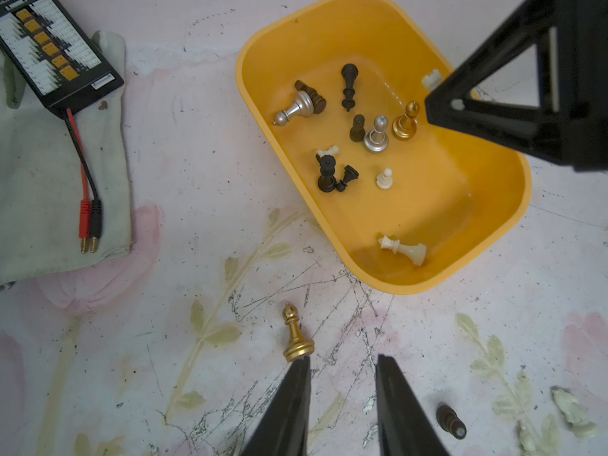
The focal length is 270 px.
my fingertips and the storage box @ (465, 193), less than 300 millimetres apart? Return a boolean.
true
In this wrist-cam shot, is the gold bishop @ (296, 336) on the left or the right side of the fingers? Tell me briefly.
Easy: left.
Forward gap along the tool axis between gripper tips and the gold bishop @ (296, 336)? Tell me briefly.
Roughly 94 millimetres.
